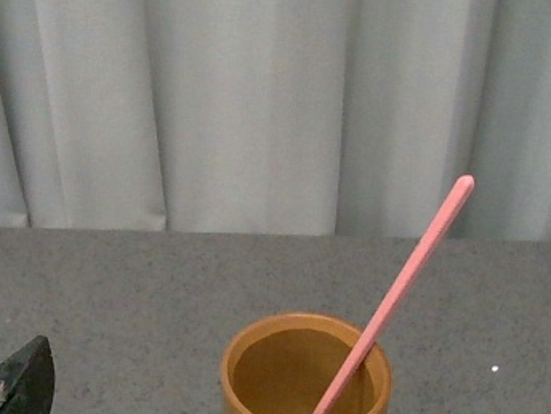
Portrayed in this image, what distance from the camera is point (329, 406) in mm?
326

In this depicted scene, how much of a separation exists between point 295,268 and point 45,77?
0.286m

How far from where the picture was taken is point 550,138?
61.1cm

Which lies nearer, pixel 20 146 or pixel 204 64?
pixel 204 64

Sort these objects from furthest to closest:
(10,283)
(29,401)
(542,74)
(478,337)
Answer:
(542,74) > (10,283) > (478,337) > (29,401)

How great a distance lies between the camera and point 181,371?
0.474 m

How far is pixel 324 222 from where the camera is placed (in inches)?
25.30

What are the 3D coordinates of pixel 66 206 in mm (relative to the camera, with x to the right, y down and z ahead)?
(-208, -1, 625)

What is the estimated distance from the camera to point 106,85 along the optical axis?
55.1 centimetres

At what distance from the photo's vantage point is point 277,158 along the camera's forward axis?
59.3 cm

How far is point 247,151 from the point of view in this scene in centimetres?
59.9

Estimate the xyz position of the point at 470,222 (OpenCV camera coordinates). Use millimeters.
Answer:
(208, 16, 692)

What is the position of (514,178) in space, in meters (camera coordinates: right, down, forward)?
(0.241, -0.028, 0.652)

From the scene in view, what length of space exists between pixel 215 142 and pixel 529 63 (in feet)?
0.987

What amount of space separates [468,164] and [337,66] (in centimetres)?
19.7

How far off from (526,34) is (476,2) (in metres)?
0.077

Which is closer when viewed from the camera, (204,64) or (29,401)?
(29,401)

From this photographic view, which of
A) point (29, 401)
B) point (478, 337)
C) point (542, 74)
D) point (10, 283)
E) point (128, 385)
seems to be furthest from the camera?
point (542, 74)

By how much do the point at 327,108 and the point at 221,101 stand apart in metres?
0.096

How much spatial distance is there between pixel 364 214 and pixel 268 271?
14.2 centimetres

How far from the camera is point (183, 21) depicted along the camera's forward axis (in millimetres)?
556

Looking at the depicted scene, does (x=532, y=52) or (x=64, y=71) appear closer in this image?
(x=64, y=71)

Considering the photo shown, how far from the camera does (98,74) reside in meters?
0.544
